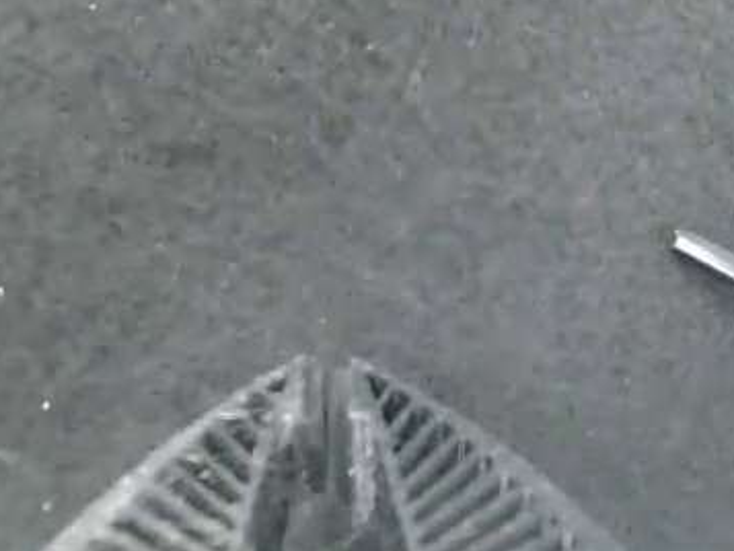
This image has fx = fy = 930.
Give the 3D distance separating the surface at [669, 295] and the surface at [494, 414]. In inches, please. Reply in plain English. That's roughly 1.5 inches.
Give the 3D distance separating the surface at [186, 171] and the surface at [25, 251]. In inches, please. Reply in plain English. That's roughly 1.1 inches.
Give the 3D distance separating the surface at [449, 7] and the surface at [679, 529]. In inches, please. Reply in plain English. That's roughly 3.8 inches.
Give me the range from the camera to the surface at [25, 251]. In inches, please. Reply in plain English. It's about 5.6 inches away.
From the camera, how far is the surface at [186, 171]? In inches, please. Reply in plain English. The depth is 5.9 inches.
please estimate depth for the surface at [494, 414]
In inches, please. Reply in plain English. 5.9 inches from the camera.
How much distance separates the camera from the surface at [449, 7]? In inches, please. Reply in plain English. Its depth is about 6.4 inches.
